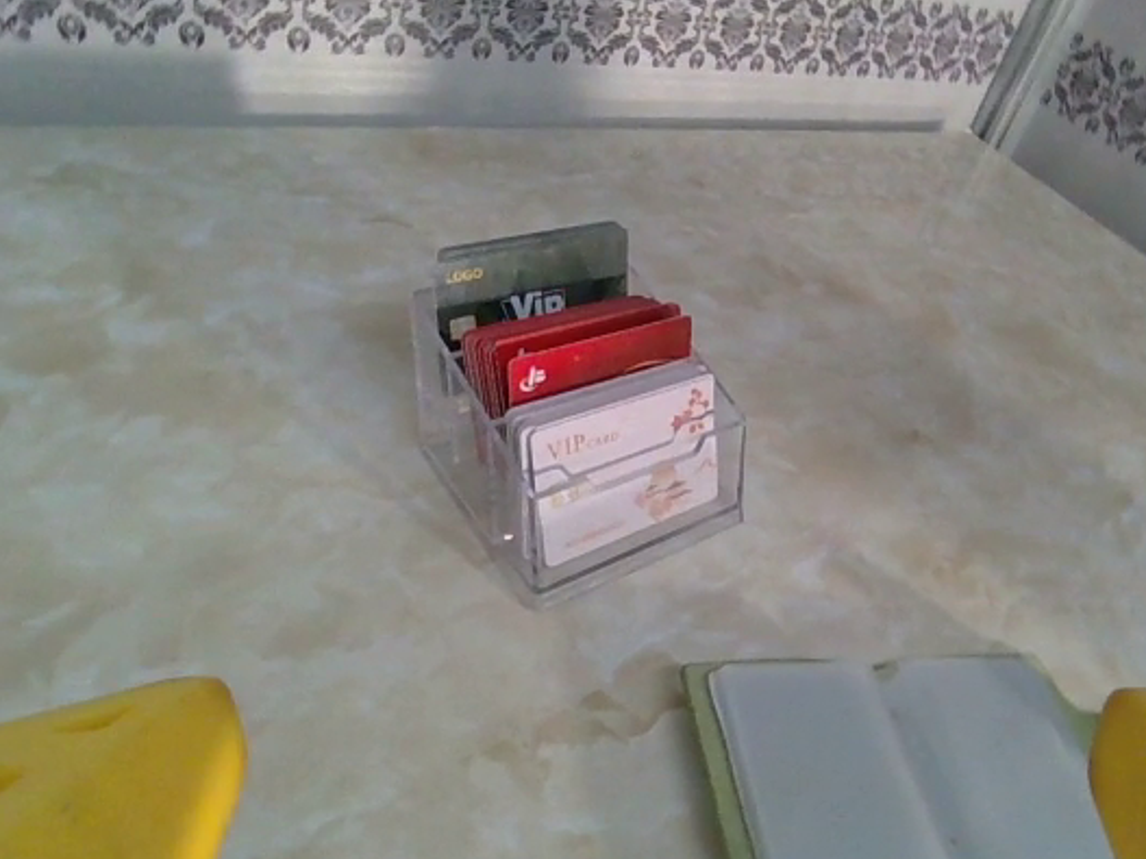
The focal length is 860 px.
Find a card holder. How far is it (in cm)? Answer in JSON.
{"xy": [468, 451], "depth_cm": 32.3}
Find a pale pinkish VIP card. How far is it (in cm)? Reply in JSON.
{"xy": [638, 442], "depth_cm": 32.6}
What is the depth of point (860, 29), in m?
0.731
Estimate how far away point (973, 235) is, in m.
0.651
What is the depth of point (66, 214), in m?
0.416
